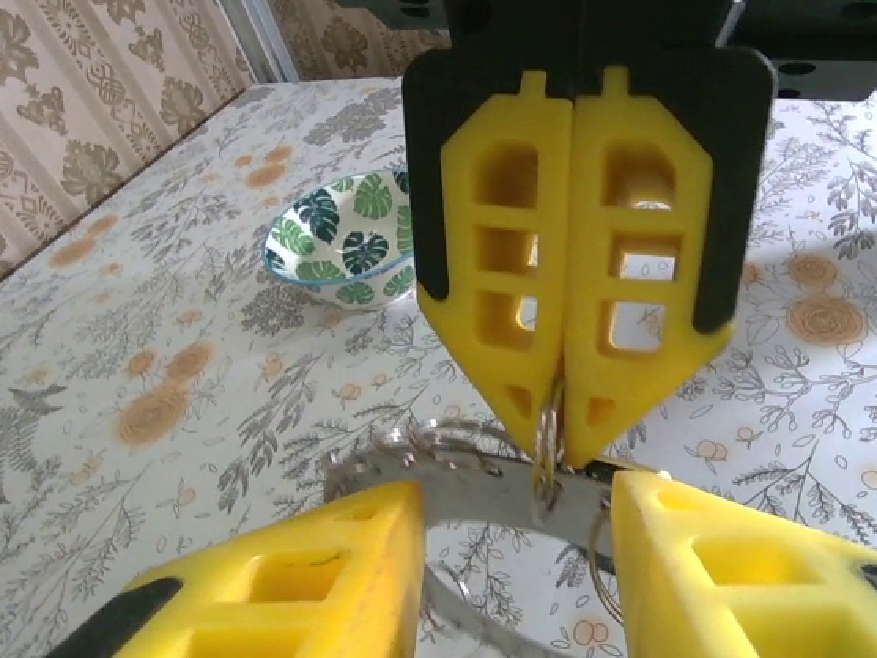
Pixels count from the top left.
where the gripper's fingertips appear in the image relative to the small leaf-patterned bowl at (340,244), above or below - Below.
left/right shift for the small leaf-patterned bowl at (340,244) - 0.122 m to the left.
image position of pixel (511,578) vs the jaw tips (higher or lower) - Lower.
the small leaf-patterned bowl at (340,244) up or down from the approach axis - Down.
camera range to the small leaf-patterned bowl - 0.443 m.
